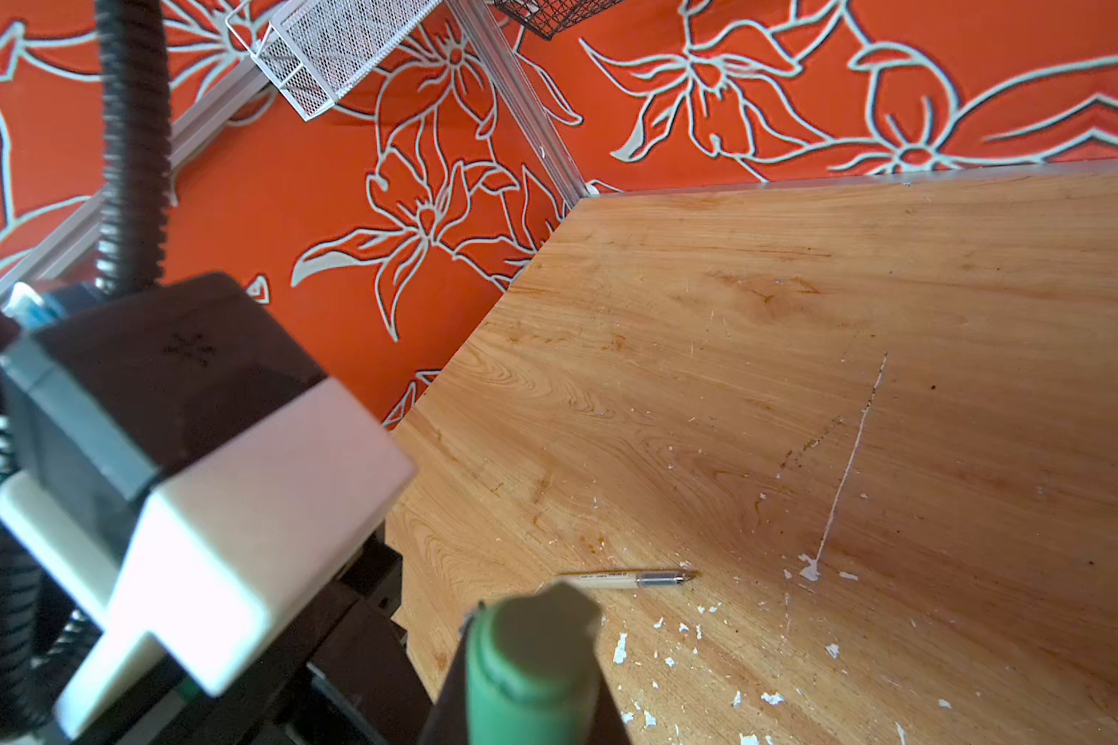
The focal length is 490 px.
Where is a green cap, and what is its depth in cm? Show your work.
Location: (551, 635)
Endpoints: (467, 696), (597, 696)
Span in the image = 597 - 467 = 130 px
Physical span ~ 1.5 cm
Distance from the camera = focal length * physical span / span in the image = 490 * 1.5 / 130 = 5.7 cm
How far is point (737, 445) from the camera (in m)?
0.401
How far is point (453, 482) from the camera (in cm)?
58.5
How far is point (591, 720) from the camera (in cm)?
6.0
